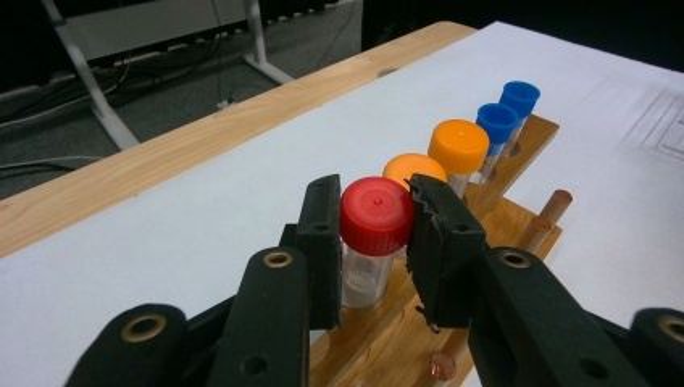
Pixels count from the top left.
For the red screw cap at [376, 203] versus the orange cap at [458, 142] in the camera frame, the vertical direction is down.
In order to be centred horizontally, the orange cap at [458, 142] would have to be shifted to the left.
